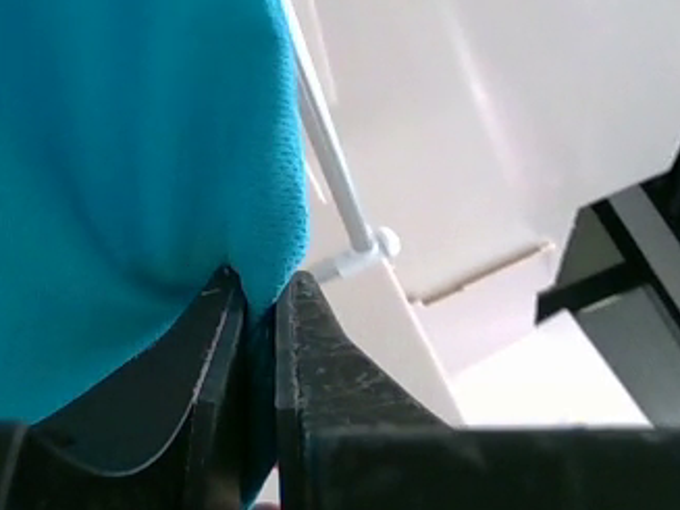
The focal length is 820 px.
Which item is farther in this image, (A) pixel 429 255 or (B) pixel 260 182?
(A) pixel 429 255

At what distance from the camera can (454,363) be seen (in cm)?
217.8

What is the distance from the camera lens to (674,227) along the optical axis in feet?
13.353

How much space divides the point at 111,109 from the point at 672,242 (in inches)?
168.49

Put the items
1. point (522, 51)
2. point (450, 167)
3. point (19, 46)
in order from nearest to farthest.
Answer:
point (19, 46) < point (522, 51) < point (450, 167)

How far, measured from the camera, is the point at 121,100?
0.152 meters

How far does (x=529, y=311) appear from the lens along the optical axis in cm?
210.0

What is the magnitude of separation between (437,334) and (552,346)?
0.441 m

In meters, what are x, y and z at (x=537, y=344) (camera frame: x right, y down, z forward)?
(0.526, 0.236, 2.232)

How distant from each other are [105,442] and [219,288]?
58mm

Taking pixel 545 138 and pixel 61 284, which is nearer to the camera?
pixel 61 284

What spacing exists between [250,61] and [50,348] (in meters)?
0.077

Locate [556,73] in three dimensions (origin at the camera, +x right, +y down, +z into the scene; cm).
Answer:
(32.3, -27.2, 122.1)

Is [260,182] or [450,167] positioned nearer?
[260,182]

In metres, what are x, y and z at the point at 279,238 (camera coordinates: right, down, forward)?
(-0.010, -0.003, 0.131)

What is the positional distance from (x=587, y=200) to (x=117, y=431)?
1695 millimetres

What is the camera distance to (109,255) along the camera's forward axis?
16.1cm

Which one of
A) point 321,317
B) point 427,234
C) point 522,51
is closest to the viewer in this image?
point 321,317

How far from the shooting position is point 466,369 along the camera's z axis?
2233 millimetres

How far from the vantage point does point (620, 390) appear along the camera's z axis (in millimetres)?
2147

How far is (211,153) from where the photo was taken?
0.466 ft

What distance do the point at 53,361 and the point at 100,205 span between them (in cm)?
3.5

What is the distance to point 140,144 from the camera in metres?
0.151
